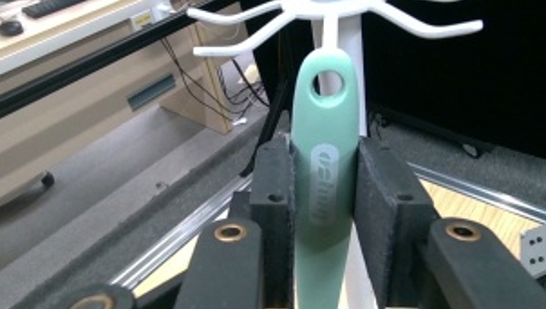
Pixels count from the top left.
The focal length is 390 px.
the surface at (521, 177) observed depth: 1.39 metres
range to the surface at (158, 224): 1.51 metres
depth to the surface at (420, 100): 1.47 metres
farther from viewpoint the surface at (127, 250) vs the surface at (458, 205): the surface at (127, 250)
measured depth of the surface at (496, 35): 1.12 metres
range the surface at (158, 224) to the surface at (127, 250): 0.14 metres
